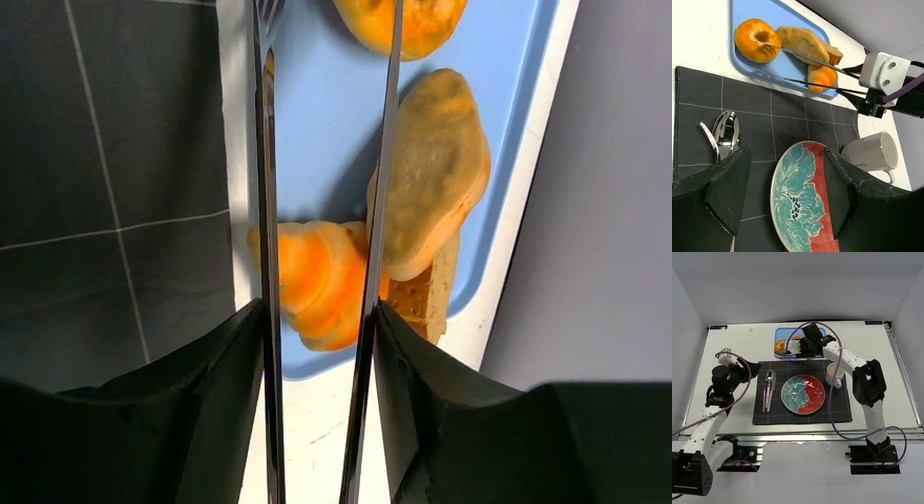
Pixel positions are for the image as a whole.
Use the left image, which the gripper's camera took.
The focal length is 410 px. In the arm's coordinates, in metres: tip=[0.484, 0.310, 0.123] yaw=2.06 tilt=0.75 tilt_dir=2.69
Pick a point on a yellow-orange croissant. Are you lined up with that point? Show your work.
Yellow-orange croissant: pixel (315, 278)
Where the gripper would land if lowered vertically: (215, 221)
Offset right in the picture: about 0.034 m
Offset up in the picture: about -0.025 m
Picture right, in the arm's axes = (cos(yaw), sin(yaw)) = (cos(2.06), sin(2.06)) = (-0.470, 0.883)
Picture up, in the arm's axes = (-sin(yaw), cos(yaw)) = (-0.883, -0.470)
Move = offset right * picture right + offset up * picture up = 0.034 * (-0.470, 0.883) + (-0.025) * (-0.883, -0.470) = (0.006, 0.042) m
Goal = tip + move = (0.484, 0.310) + (0.006, 0.042) = (0.490, 0.352) m
Distance to move = sqrt(0.006^2 + 0.042^2) = 0.042 m
Lined up (within 0.02 m)? 0.042 >= 0.02, so no
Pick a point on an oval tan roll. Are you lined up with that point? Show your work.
Oval tan roll: pixel (436, 168)
Where the gripper would land if lowered vertically: (215, 221)
Offset right in the picture: about 0.101 m
Offset up in the picture: about 0.026 m
Picture right, in the arm's axes = (cos(yaw), sin(yaw)) = (cos(2.06), sin(2.06)) = (-0.470, 0.883)
Picture up, in the arm's axes = (-sin(yaw), cos(yaw)) = (-0.883, -0.470)
Move = offset right * picture right + offset up * picture up = 0.101 * (-0.470, 0.883) + 0.026 * (-0.883, -0.470) = (-0.070, 0.077) m
Goal = tip + move = (0.484, 0.310) + (-0.070, 0.077) = (0.414, 0.387) m
Distance to move = sqrt((-0.070)^2 + 0.077^2) = 0.104 m
Lined up (within 0.02 m)? 0.104 >= 0.02, so no
